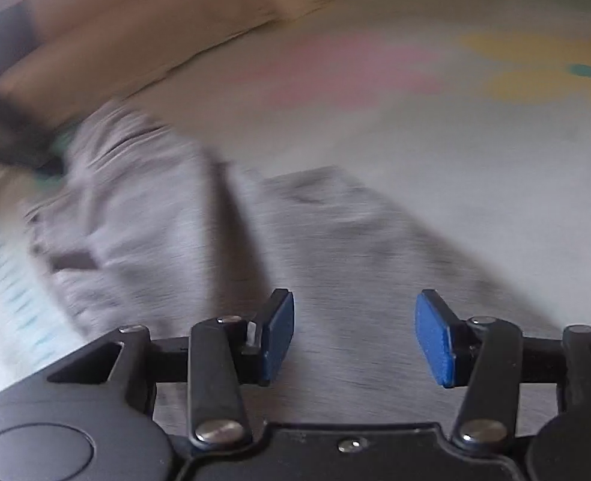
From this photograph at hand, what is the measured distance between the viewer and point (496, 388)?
0.07 metres

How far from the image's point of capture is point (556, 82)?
1.458 feet

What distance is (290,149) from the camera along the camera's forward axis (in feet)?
1.51

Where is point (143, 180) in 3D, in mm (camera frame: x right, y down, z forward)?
(-140, -53, 393)

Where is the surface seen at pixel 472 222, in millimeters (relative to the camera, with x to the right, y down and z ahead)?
(137, -13, 331)

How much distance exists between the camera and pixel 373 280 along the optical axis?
0.983 feet

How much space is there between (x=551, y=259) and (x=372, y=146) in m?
0.21

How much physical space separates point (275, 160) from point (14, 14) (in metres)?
0.76

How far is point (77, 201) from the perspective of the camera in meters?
0.42

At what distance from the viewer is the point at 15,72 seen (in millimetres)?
602

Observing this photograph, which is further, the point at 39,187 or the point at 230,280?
the point at 39,187

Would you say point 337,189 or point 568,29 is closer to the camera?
point 337,189

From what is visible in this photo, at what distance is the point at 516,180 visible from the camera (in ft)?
1.15

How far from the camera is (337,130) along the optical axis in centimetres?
46.8

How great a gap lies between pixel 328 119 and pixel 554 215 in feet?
0.88

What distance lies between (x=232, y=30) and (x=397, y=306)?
64.8cm

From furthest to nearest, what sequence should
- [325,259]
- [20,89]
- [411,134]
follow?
[20,89] → [411,134] → [325,259]

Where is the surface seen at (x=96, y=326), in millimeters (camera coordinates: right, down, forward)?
(-155, 68, 320)

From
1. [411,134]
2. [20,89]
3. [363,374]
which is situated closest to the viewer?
[363,374]

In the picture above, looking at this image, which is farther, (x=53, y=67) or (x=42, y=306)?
(x=53, y=67)

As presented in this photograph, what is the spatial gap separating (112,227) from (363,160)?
244 millimetres

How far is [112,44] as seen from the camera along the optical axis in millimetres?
637

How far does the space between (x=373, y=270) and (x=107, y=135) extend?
32.1cm
